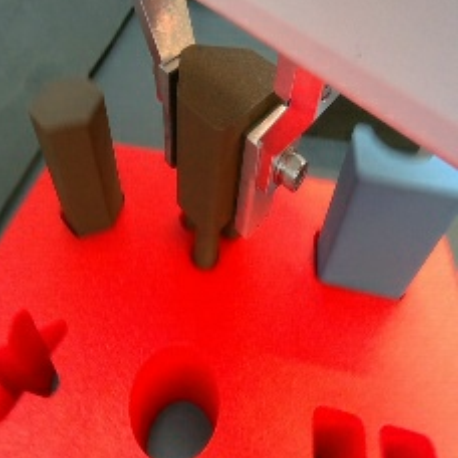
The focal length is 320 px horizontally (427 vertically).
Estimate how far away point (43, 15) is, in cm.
30.3
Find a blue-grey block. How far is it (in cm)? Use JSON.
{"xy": [382, 207], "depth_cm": 11.9}
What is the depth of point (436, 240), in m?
0.121
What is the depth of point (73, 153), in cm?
13.8
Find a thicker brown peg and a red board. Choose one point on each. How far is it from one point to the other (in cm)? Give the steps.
Thicker brown peg: pixel (79, 157), depth ≈ 14.0 cm
Red board: pixel (87, 418), depth ≈ 12.1 cm
Difference in the image plane ≈ 8.0 cm
Depth difference = 14.0 - 12.1 = 1.9 cm
Distance = √(difference in the image plane² + depth difference²) = √(8.0² + 1.9²) = 8.2 cm
